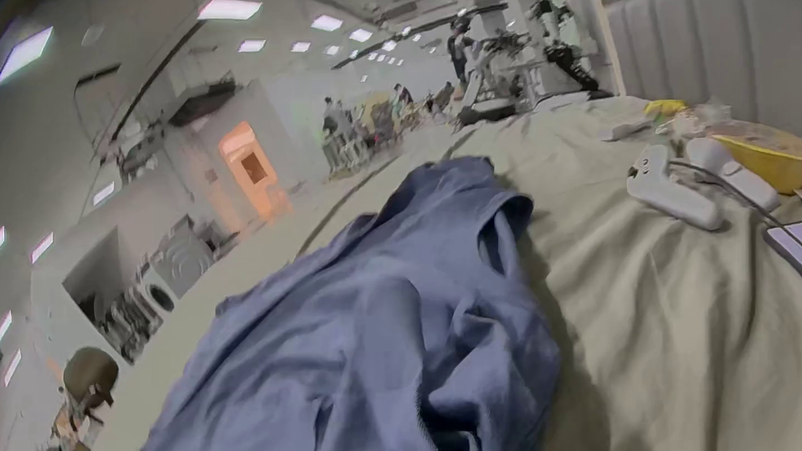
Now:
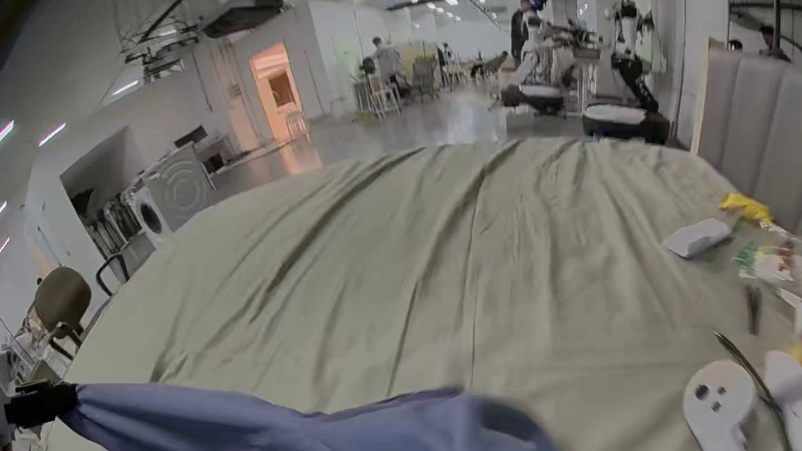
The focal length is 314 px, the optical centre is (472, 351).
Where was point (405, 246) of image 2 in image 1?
hidden
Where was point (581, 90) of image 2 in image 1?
[529, 94]
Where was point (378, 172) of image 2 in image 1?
[367, 178]
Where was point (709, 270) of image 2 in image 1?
[633, 141]
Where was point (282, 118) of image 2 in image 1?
[261, 193]
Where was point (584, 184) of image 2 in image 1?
[530, 133]
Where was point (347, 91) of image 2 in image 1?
[316, 154]
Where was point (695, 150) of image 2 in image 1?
[624, 93]
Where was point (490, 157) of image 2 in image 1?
[451, 143]
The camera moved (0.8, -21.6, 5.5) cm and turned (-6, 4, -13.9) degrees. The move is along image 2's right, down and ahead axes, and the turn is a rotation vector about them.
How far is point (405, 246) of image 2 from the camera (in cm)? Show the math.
Same point in image 1: hidden, so can't triangulate
Depth ≈ 43.4 cm
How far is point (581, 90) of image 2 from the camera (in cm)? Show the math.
Same point in image 1: (529, 94)
Lens distortion: too large to triangulate
Depth ≈ 292.0 cm
